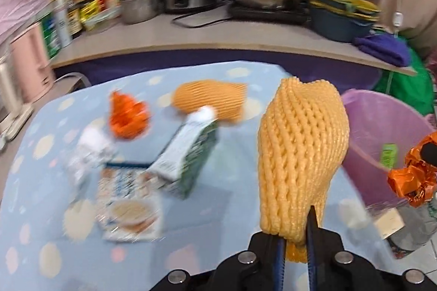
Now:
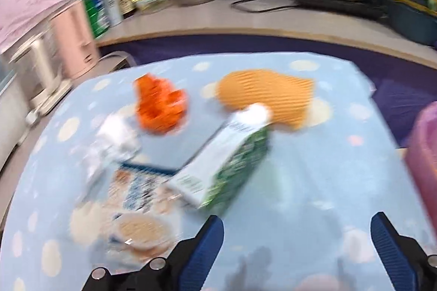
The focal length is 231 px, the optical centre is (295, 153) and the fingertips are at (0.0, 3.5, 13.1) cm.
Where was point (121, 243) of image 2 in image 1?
[116, 223]
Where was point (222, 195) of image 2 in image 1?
[189, 172]
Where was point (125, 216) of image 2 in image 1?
[116, 202]
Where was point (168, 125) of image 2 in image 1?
[137, 131]
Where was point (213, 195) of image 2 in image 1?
[183, 172]
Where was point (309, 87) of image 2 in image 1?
[243, 90]
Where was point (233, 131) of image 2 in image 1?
[191, 126]
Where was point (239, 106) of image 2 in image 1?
[193, 109]
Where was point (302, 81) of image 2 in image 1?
[238, 85]
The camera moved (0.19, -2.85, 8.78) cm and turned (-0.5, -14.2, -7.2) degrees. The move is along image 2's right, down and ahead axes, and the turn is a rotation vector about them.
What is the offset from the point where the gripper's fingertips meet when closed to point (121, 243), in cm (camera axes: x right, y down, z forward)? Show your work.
In image 1: (116, 223)
Lens distortion: too large to triangulate
Depth ≈ 15.7 cm
Right of the camera ≈ -16.3 cm
Down from the camera ≈ 8.5 cm
From the fingertips = (right, down, depth) - fingertips = (-16.3, 8.5, 15.7) - (0.0, 3.5, 13.1) = (-16.3, 5.0, 2.6) cm
Between the fingers? no
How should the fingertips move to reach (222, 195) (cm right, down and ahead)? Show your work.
In image 1: (189, 172)
Lens distortion: small
Corrected for the turn = (189, 172) rotated by (0.5, 14.2, 7.2) degrees = (251, 160)
Parallax in y = 160 - 195 = -35 px
Pixels from centre = 160 - 153 = 7 px
Depth = (focal length × move down - pixels from centre × move ahead) / parallax = (231 × (-2.85) - 7 × 8.78) / (-35) = (-658.35 - 61.46) / (-35) = -719.81 / (-35) = 20.6 cm
Right of the camera ≈ -6.9 cm
Down from the camera ≈ 3.9 cm
From the fingertips = (right, down, depth) - fingertips = (-6.9, 3.9, 20.6) - (0.0, 3.5, 13.1) = (-6.9, 0.4, 7.5) cm
Between the fingers? no
